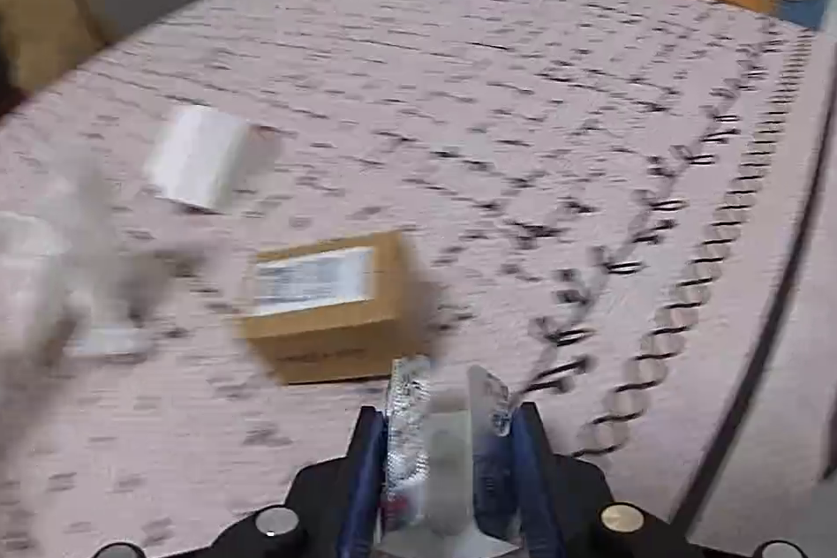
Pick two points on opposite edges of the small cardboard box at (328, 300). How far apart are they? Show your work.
Actual size ≈ 4.0 cm
Edge pixels: (319, 241), (340, 379)
Size in pixels = √((340 − 319)² + (379 − 241)²) = 140 px
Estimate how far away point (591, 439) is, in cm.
13.3
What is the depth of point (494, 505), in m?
0.105
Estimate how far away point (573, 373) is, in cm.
14.7
